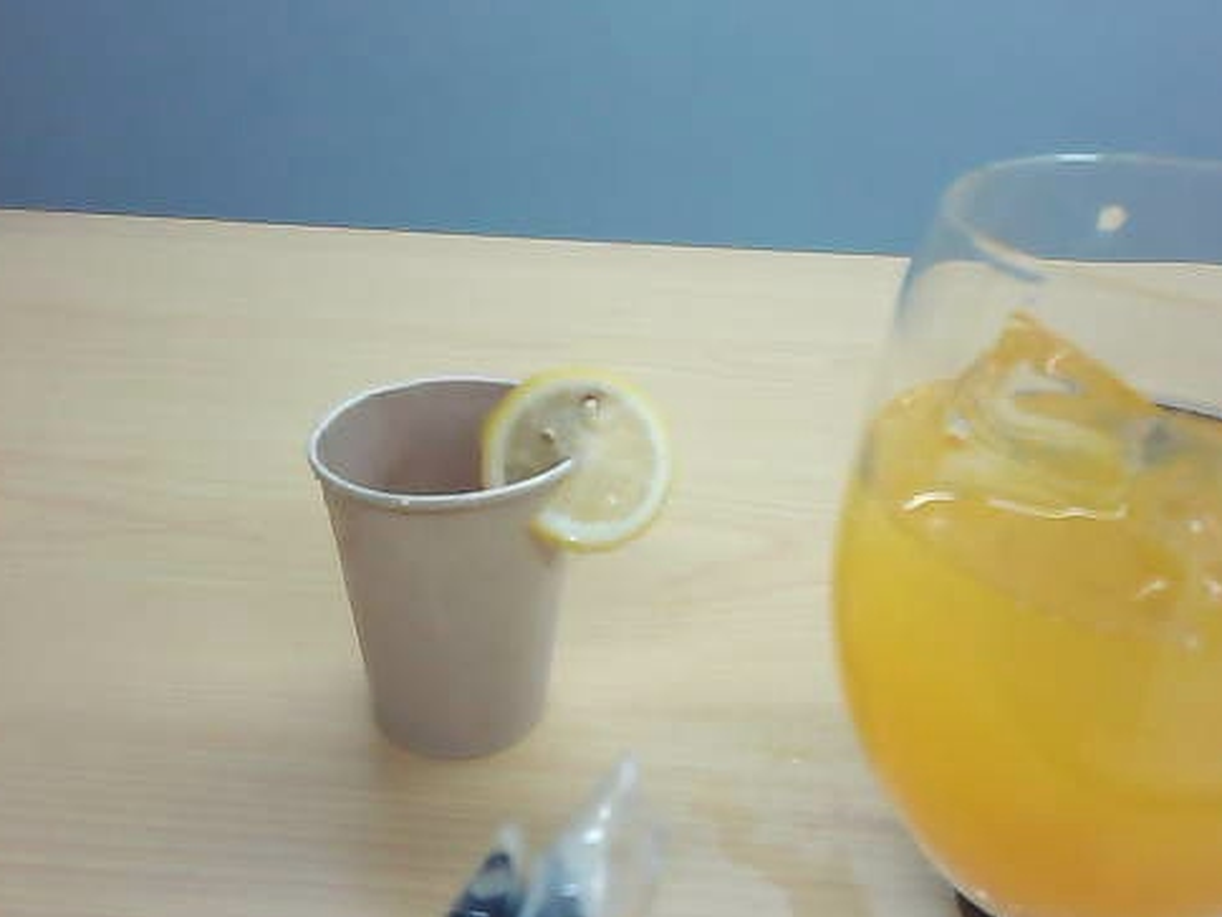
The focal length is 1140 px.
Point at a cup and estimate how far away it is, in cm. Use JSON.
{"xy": [450, 579], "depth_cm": 29.6}
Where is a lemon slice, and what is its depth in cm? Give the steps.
Position in the image: (579, 415)
Edge pixels: (512, 391), (652, 519)
Span in pixels = sqrt((652 - 512)^2 + (519 - 391)^2) = 190 px
True span ≈ 5.1 cm
Distance from the camera = focal length * true span / span in pixels = 1140 * 5.1 / 190 = 30.6 cm
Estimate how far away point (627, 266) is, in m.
0.737
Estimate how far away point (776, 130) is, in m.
0.737
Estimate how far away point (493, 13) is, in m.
0.713
